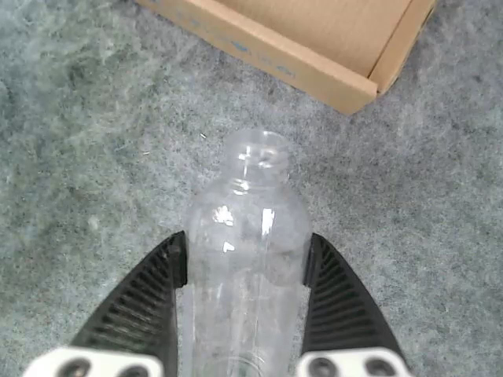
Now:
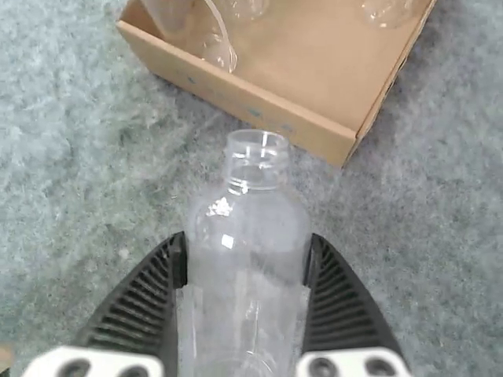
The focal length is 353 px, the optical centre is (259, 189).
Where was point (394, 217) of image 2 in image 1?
[409, 174]
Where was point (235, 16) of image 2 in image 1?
out of view
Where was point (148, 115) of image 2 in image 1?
[101, 45]
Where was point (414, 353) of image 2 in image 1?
[417, 320]
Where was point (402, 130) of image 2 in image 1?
[429, 64]
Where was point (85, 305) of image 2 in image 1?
[58, 276]
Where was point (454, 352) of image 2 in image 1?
[459, 316]
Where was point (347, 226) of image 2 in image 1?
[353, 185]
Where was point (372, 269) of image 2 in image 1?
[379, 232]
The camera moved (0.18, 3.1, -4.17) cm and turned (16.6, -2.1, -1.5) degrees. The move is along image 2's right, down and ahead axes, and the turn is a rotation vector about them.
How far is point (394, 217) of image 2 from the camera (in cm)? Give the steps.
Match in image 1: (409, 174)
Lens distortion: small
Corrected for the turn = (409, 174) rotated by (-16.6, 2.1, 1.5) degrees = (429, 283)
Disparity in y = 283 - 217 = 66 px
Pixels from centre = 283 - 189 = 94 px
Depth = (focal length × move down - pixels from centre × move ahead) / disparity = (353 × 3.1 - 94 × (-4.17)) / 66 = (1094.3 - (-391.98)) / 66 = 1486.28 / 66 = 22.5 cm
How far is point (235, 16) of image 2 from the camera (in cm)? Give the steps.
Match in image 1: out of view, so can't triangulate
Depth by eye ≈ 27.4 cm
